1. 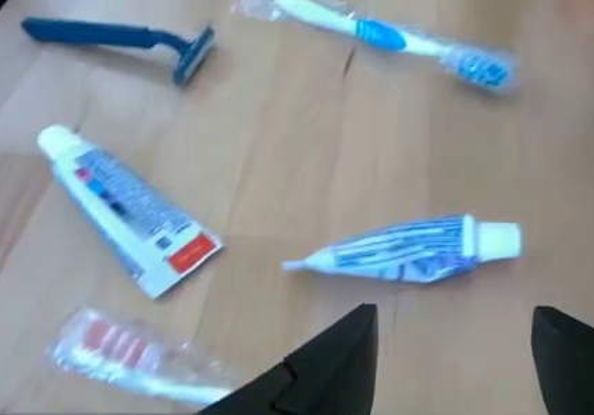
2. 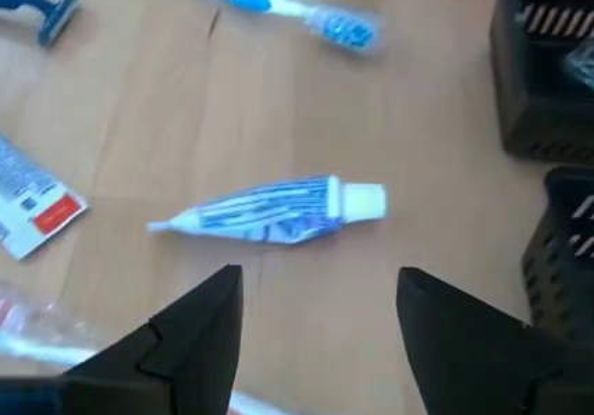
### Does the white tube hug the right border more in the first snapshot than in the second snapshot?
Yes.

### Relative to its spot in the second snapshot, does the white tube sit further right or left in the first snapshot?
Right.

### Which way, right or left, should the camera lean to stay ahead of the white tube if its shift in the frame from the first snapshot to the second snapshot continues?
Left.

